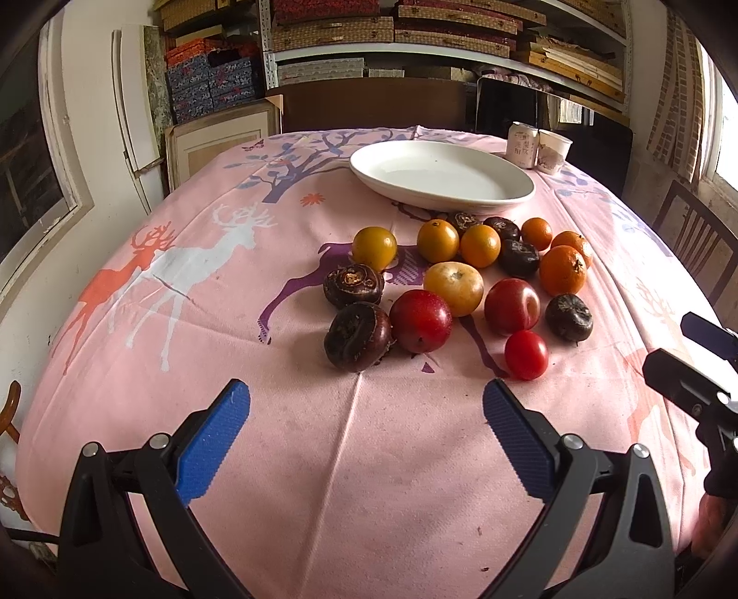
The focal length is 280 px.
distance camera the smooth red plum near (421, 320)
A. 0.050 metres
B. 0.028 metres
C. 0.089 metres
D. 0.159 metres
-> D
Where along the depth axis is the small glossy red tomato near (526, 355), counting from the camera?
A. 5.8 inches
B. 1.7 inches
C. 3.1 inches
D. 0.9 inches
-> A
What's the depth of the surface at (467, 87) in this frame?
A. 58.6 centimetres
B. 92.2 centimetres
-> B
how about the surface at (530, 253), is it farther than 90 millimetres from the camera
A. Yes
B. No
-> A
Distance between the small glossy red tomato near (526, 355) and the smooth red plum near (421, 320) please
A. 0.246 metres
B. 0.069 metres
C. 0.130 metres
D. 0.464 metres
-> B
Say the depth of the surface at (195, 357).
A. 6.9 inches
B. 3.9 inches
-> A
